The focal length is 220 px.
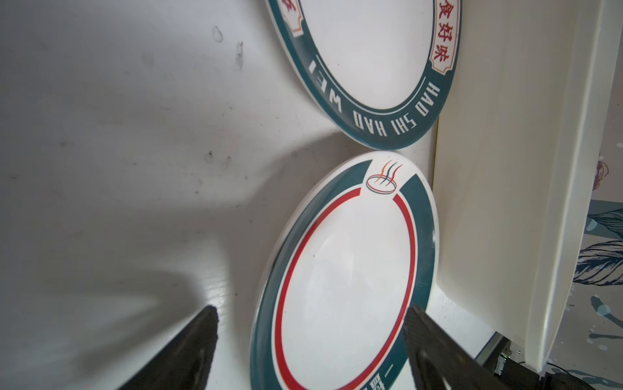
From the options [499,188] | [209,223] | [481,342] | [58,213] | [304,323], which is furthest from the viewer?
[481,342]

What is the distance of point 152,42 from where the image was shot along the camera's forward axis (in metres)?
0.08

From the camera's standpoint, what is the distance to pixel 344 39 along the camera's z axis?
125 mm

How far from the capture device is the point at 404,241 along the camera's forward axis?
0.605 feet

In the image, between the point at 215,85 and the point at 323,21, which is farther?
the point at 323,21

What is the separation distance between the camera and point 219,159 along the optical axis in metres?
0.10

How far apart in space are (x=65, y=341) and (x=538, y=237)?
0.24m

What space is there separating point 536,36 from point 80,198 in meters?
0.25

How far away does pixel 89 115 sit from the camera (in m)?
0.07

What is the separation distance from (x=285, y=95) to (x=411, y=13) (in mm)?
122

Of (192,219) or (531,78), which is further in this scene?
(531,78)

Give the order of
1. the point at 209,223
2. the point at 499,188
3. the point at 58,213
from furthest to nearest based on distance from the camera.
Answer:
the point at 499,188
the point at 209,223
the point at 58,213

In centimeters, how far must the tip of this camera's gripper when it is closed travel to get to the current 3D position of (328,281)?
4.7

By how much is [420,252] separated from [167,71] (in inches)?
8.33

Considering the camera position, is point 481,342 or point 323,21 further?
point 481,342

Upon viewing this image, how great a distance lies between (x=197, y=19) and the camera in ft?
0.28

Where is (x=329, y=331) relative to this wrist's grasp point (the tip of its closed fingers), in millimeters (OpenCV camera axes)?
(13, 37, 49)

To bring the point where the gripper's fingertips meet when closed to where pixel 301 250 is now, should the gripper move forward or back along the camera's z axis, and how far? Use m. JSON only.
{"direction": "forward", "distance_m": 0.027}

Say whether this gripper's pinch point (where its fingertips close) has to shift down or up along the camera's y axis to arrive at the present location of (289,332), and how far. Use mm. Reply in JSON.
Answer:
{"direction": "down", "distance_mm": 26}

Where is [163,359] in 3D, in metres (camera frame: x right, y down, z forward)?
(-0.044, 0.048, 0.066)

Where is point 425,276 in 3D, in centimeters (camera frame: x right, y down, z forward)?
(10.6, 7.4, 20.1)

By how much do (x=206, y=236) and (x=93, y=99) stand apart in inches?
2.36

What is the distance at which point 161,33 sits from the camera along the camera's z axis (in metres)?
0.08

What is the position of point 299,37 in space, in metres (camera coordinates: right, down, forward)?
(-0.005, -0.065, 0.099)

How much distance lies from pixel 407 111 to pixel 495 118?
0.06 metres

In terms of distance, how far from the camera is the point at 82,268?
3.01 inches

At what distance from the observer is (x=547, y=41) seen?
0.435 feet
